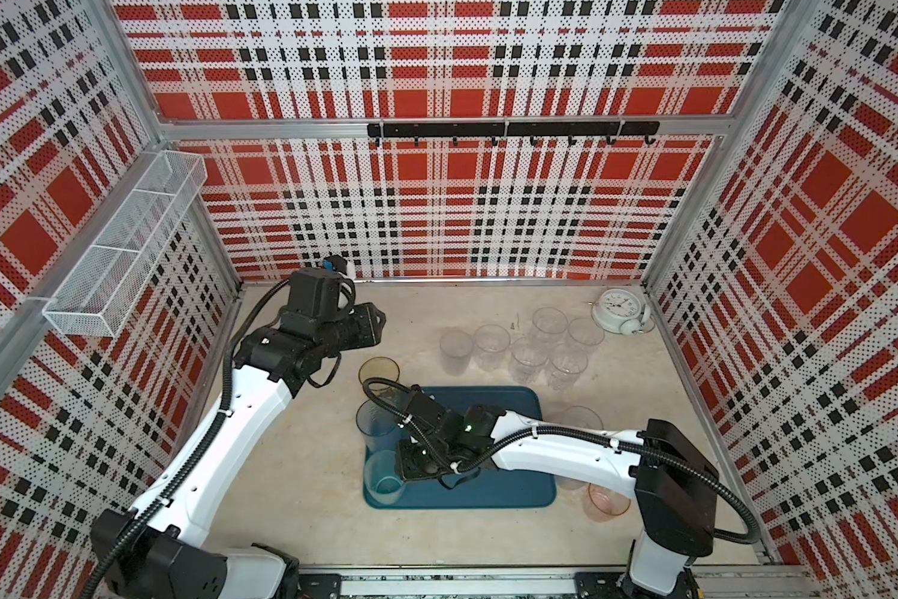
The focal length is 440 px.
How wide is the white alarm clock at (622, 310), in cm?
13.9
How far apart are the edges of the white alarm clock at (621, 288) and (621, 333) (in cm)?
13.0
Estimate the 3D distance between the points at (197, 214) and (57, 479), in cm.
62.8
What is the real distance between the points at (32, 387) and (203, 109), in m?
0.602
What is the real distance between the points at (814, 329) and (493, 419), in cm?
60.8
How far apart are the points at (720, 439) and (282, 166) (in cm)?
116.3
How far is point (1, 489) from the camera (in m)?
0.588
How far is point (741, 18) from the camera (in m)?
0.782
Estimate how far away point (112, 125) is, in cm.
80.6
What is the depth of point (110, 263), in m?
0.741
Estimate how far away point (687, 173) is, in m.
1.021
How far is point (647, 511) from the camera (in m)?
0.451
